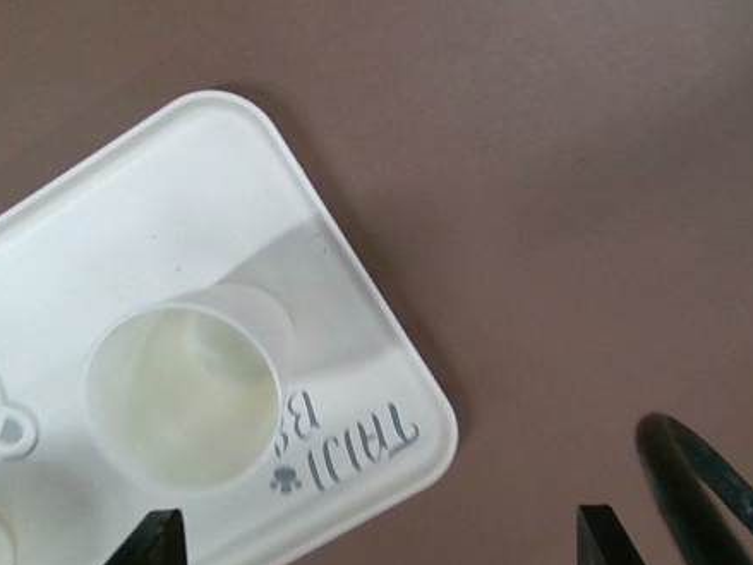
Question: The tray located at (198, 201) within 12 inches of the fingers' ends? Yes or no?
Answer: yes

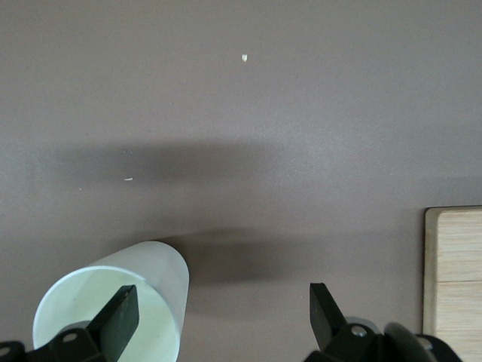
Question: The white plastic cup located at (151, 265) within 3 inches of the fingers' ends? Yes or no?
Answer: yes

